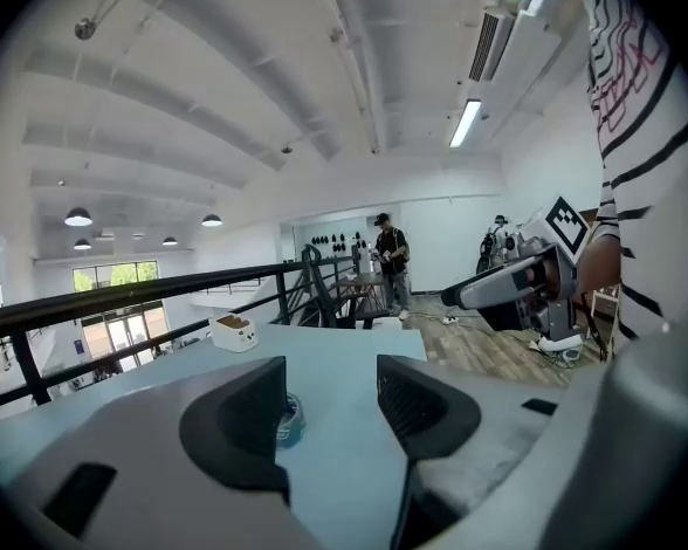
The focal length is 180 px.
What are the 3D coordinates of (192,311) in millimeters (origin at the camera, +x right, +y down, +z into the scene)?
(-6337, 1590, 5944)

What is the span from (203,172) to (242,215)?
1.87 m

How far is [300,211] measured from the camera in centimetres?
451.4

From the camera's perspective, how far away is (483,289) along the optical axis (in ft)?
0.52

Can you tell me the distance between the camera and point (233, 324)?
0.53m

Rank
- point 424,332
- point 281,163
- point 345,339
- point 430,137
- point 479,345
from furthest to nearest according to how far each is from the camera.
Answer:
point 281,163 → point 430,137 → point 424,332 → point 479,345 → point 345,339

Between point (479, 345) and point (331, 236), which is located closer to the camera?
point (479, 345)

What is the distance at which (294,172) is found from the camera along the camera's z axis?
14.458 ft

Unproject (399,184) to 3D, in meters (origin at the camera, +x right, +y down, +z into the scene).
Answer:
(1.293, -2.083, 3.726)

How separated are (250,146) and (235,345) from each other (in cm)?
453.2

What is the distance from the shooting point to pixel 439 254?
3724 mm

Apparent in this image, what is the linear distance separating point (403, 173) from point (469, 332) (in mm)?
3536

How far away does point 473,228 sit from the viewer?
11.237 feet

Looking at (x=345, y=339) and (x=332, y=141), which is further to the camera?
(x=332, y=141)

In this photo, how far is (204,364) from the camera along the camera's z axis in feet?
1.35

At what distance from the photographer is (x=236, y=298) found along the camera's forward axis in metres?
5.45

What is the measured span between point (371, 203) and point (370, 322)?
346.1 cm

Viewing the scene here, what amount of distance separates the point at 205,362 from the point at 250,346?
0.15 meters

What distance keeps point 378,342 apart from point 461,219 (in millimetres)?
4133

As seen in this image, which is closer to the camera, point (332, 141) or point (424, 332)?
point (424, 332)

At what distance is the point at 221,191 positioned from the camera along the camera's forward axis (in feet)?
14.83

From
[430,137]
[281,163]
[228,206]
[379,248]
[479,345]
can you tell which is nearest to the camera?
[479,345]

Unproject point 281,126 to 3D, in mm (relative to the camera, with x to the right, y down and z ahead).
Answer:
(-1236, -3000, 2813)
